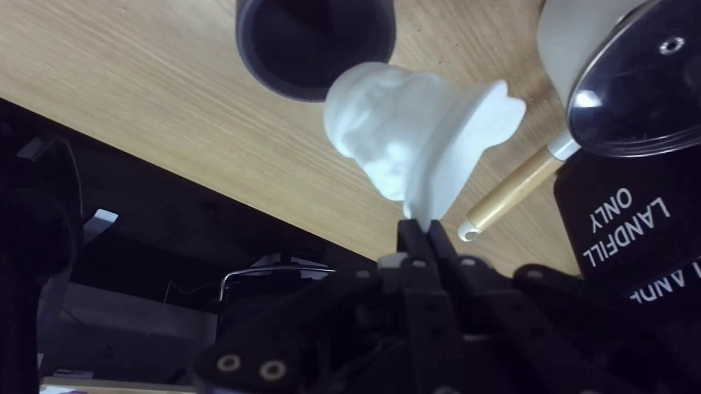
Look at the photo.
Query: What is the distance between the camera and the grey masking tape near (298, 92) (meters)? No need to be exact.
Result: about 0.25 m
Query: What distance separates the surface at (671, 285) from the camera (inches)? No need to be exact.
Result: about 13 in
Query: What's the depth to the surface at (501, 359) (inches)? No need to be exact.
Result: about 4 in
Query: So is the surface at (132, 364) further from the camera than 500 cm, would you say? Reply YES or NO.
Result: NO
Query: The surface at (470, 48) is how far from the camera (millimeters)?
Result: about 330 mm
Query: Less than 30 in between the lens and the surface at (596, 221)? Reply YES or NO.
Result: YES
